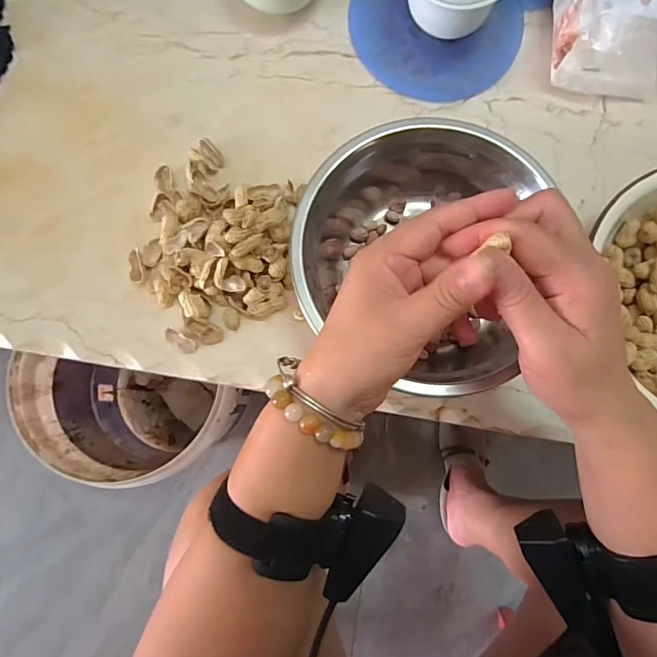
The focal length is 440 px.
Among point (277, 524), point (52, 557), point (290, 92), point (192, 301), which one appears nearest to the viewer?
point (277, 524)

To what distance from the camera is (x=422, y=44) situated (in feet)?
1.301

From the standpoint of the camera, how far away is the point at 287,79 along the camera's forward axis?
395 millimetres

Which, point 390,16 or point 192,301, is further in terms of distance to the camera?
point 390,16

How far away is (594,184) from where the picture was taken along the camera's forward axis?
36.6cm

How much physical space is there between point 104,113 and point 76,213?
0.093m

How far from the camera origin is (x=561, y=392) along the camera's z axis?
0.199m

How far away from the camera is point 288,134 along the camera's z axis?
38.6cm

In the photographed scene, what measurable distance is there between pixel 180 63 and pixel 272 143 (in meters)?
0.109

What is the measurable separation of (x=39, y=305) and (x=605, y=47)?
1.621 feet

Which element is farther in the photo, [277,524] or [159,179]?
[159,179]

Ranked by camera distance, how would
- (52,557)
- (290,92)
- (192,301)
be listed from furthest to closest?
(52,557) → (290,92) → (192,301)

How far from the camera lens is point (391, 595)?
74.1cm

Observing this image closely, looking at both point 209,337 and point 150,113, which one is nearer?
point 209,337

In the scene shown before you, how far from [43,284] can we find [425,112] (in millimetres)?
346

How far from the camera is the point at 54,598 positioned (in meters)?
0.761

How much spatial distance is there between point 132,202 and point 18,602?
76.5cm

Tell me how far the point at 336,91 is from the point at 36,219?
0.881 feet

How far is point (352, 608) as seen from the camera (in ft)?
2.396

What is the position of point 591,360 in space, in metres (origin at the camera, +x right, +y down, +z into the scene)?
(0.122, 0.015, 0.193)

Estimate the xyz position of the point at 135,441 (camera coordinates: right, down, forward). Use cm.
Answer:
(-31.1, 18.7, 74.7)

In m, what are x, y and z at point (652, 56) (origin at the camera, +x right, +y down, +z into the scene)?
(0.268, -0.223, 0.347)

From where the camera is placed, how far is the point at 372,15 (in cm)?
39.8
